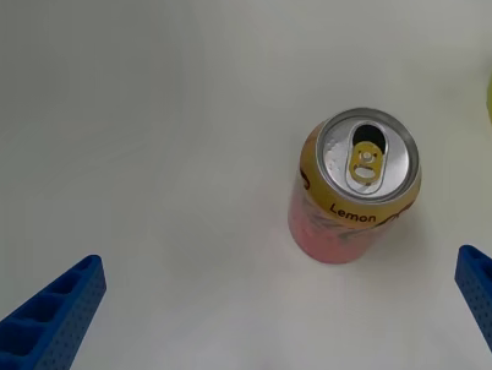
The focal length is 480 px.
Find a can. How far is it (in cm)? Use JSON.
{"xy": [349, 179], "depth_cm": 24.2}
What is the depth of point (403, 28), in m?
0.453
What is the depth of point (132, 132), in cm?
37.5
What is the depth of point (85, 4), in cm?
43.1
